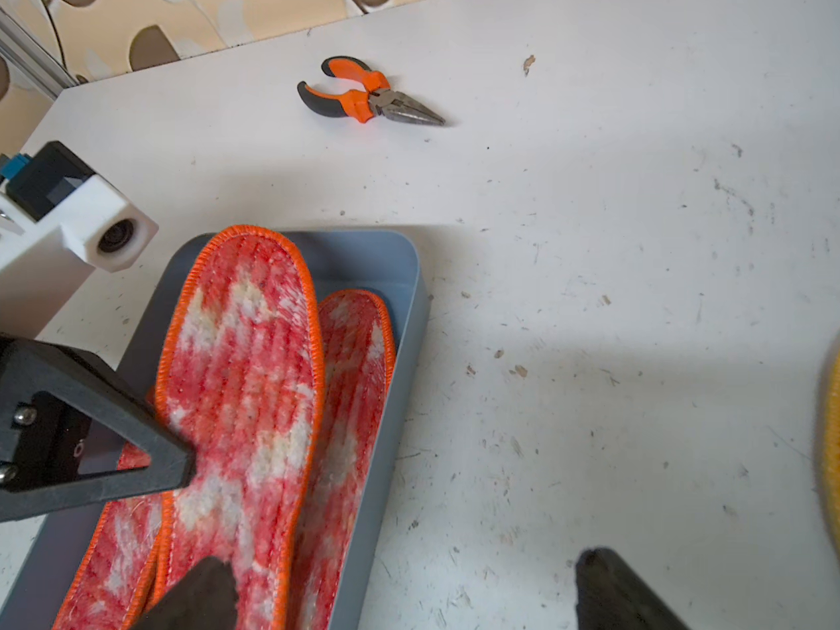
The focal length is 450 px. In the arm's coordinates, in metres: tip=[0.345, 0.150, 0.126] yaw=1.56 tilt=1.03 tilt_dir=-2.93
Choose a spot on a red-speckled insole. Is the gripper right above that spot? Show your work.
Red-speckled insole: pixel (358, 347)
Spot straight below the gripper: (492, 596)
Gap right in the picture ~ -0.061 m
Gap up in the picture ~ 0.114 m
Picture right, in the arm's axes = (cos(yaw), sin(yaw)) = (cos(1.56), sin(1.56)) = (0.011, 1.000)
Picture up, in the arm's axes = (-sin(yaw), cos(yaw)) = (-1.000, 0.011)
Move = gap right * picture right + gap up * picture up = -0.061 * (0.011, 1.000) + 0.114 * (-1.000, 0.011) = (-0.115, -0.060) m
Goal = tip + move = (0.345, 0.150) + (-0.115, -0.060) = (0.230, 0.090) m
Distance to move = sqrt((-0.115)**2 + (-0.060)**2) = 0.130 m
Lined up (within 0.02 m)? 0.130 >= 0.02, so no
